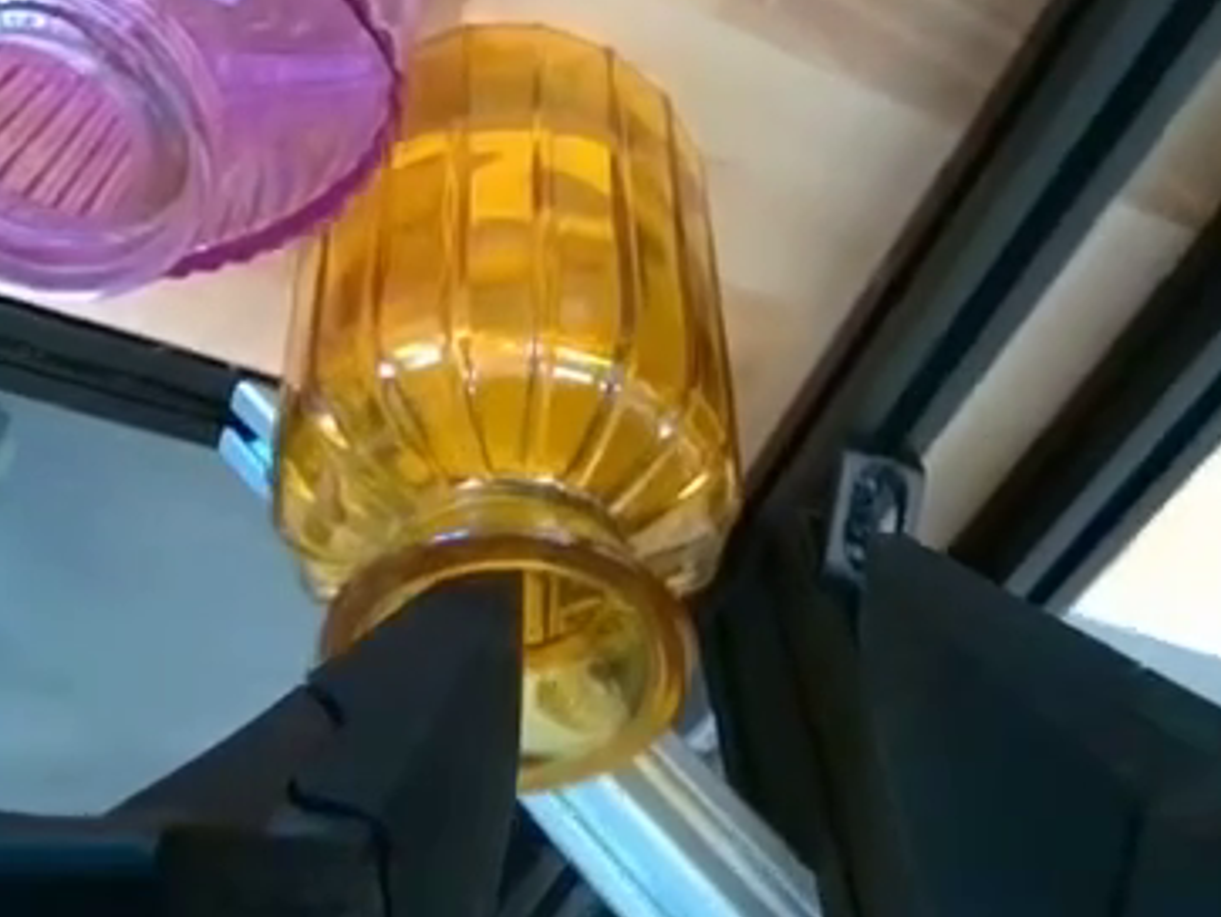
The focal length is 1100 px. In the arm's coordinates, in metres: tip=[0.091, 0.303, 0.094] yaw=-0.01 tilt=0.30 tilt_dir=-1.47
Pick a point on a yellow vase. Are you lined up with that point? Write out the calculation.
Yellow vase: pixel (500, 328)
Spot straight below the gripper: (683, 505)
Gap right in the image ≈ -0.019 m
Gap up in the image ≈ 0.018 m
Image right, in the arm's axes = (cos(yaw), sin(yaw)) = (cos(-0.01), sin(-0.01)) = (1.000, -0.010)
Image up, in the arm's axes = (-sin(yaw), cos(yaw)) = (0.010, 1.000)
Move = gap right * image right + gap up * image up = -0.019 * (1.000, -0.010) + 0.018 * (0.010, 1.000) = (-0.019, 0.018) m
Goal = tip + move = (0.091, 0.303) + (-0.019, 0.018) = (0.072, 0.321) m
Distance to move = sqrt((-0.019)^2 + 0.018^2) = 0.026 m
Lined up (within 0.02 m)? 0.026 >= 0.02, so no
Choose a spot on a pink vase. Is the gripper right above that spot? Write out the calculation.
Pink vase: pixel (69, 79)
Spot straight below the gripper: (683, 505)
Gap right in the image ≈ -0.062 m
Gap up in the image ≈ 0.040 m
Image right, in the arm's axes = (cos(yaw), sin(yaw)) = (cos(-0.01), sin(-0.01)) = (1.000, -0.010)
Image up, in the arm's axes = (-sin(yaw), cos(yaw)) = (0.010, 1.000)
Move = gap right * image right + gap up * image up = -0.062 * (1.000, -0.010) + 0.040 * (0.010, 1.000) = (-0.062, 0.041) m
Goal = tip + move = (0.091, 0.303) + (-0.062, 0.041) = (0.029, 0.344) m
Distance to move = sqrt((-0.062)^2 + 0.041^2) = 0.074 m
Lined up (within 0.02 m)? 0.074 >= 0.02, so no
